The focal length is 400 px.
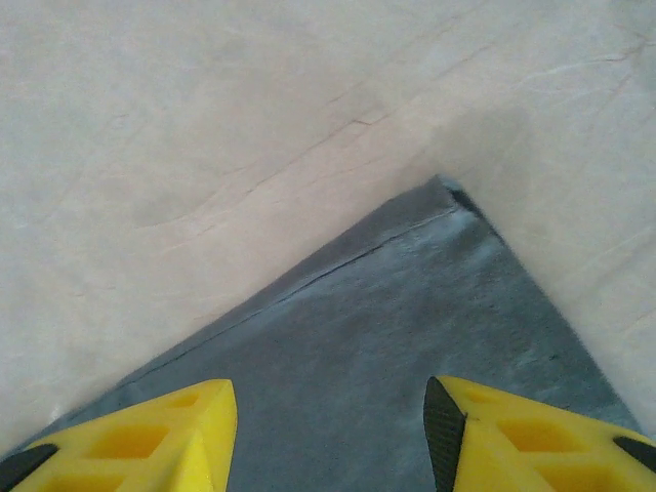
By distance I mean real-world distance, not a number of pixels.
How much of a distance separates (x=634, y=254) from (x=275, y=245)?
114 millimetres

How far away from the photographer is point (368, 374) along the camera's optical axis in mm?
152

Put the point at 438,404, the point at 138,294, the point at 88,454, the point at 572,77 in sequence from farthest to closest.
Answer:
the point at 138,294
the point at 572,77
the point at 438,404
the point at 88,454

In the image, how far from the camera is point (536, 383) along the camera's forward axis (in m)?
0.13

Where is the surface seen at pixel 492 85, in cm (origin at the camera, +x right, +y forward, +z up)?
(5.0, 11.7, 4.7)

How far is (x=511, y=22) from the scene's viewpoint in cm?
11.2

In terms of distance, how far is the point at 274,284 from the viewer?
15.7 centimetres

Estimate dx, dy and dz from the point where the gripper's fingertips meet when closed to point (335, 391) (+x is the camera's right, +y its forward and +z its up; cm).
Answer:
(0.3, 6.5, -2.1)

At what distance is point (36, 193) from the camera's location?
189 millimetres

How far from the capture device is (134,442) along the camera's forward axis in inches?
2.78

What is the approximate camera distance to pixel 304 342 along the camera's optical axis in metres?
0.16

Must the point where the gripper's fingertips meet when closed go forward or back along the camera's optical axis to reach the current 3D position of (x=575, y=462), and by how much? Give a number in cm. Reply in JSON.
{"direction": "back", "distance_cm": 3.6}

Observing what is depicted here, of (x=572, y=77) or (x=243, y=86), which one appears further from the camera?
(x=243, y=86)

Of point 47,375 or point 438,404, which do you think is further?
point 47,375

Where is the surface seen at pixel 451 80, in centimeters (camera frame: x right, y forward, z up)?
(3.9, 12.1, 5.0)

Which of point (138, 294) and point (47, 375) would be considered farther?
point (47, 375)

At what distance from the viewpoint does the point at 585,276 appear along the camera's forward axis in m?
0.12

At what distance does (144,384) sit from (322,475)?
0.306 ft

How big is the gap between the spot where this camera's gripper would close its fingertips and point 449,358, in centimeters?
6.3

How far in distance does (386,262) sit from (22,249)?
0.18m

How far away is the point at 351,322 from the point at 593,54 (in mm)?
110

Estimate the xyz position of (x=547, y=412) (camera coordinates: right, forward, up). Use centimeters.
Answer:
(4.0, 7.0, -2.9)

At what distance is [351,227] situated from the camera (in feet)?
0.46

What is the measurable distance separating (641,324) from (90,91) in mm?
215

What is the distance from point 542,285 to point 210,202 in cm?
12.1

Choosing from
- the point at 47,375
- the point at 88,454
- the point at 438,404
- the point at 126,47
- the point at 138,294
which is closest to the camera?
the point at 88,454

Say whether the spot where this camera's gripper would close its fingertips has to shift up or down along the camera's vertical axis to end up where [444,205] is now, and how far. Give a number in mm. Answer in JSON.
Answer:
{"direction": "up", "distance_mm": 48}
